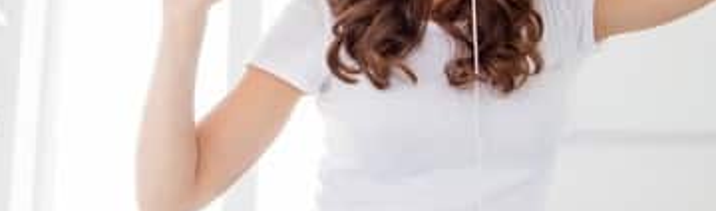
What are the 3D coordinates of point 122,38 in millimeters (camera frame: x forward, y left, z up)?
(3510, 661, 187)

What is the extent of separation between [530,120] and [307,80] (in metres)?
0.22

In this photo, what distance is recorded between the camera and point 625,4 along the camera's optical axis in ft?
3.87

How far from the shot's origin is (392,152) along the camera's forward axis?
112cm

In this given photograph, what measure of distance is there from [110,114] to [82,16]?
30cm

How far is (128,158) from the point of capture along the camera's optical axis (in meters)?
3.46

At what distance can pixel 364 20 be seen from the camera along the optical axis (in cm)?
117

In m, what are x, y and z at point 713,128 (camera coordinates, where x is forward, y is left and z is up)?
(3.14, -0.89, -0.06)

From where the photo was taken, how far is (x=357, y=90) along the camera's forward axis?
115cm

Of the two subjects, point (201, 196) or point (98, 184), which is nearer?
point (201, 196)

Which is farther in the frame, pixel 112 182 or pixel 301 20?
pixel 112 182

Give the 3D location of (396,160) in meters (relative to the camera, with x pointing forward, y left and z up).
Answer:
(1.13, -0.03, -0.05)

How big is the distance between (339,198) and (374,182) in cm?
4

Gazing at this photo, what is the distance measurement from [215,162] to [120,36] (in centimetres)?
237

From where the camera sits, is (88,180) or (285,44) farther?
(88,180)

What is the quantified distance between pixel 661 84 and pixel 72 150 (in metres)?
1.60

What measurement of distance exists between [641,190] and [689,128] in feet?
0.64

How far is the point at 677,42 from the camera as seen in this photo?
318 centimetres

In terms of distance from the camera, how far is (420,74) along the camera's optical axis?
3.77 ft

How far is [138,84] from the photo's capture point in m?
3.47

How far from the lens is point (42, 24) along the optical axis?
11.4 feet
